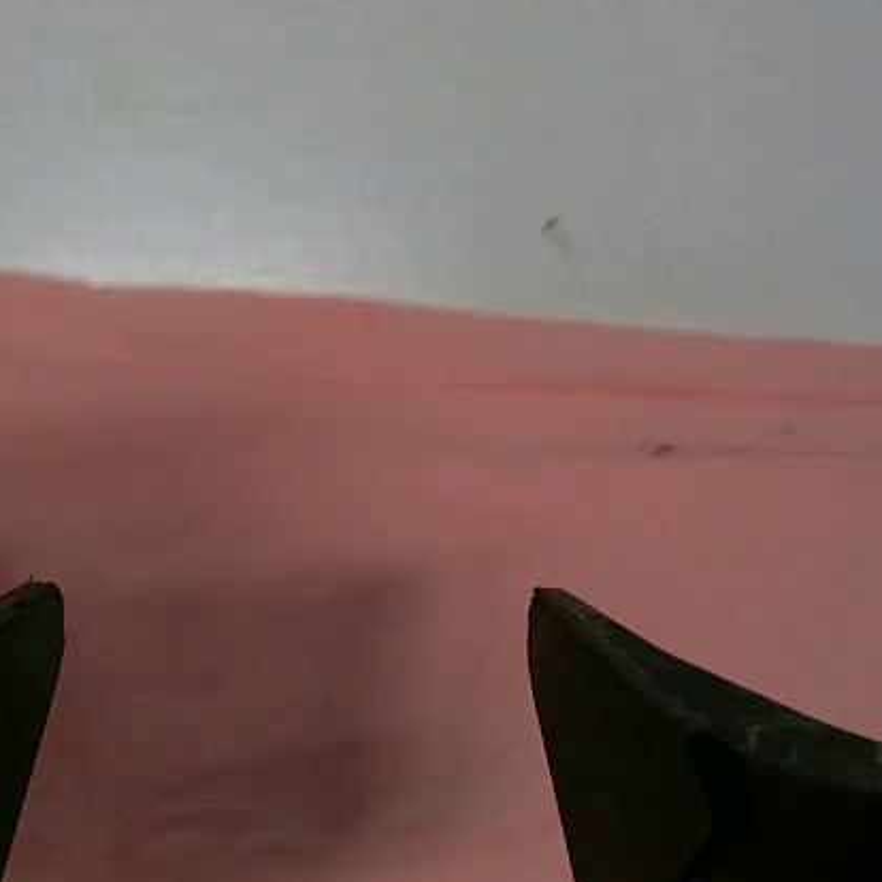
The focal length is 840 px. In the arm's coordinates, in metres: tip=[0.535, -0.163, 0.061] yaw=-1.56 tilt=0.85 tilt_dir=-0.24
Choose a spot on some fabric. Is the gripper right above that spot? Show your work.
Fabric: pixel (297, 508)
Where the gripper would land: (250, 572)
Gap right in the image ≈ 0.011 m
Gap up in the image ≈ 0.015 m
Image right, in the arm's axes = (cos(yaw), sin(yaw)) = (cos(-1.56), sin(-1.56)) = (0.011, -1.000)
Image up, in the arm's axes = (-sin(yaw), cos(yaw)) = (1.000, 0.011)
Move = gap right × image right + gap up × image up = 0.011 × (0.011, -1.000) + 0.015 × (1.000, 0.011) = (0.015, -0.011) m
Target = tip + move = (0.535, -0.163) + (0.015, -0.011) = (0.550, -0.174) m
Length of the move = √(0.015² + (-0.011)²) = 0.019 m
Lined up (within 0.02 m)? 0.019 < 0.02, so yes
